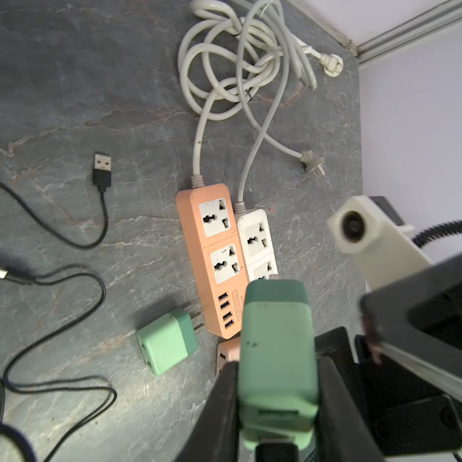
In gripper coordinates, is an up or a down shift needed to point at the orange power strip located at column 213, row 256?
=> down
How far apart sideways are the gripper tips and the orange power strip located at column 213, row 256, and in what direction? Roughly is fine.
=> 6 cm to the left
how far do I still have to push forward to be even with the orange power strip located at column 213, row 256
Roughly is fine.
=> 17 cm
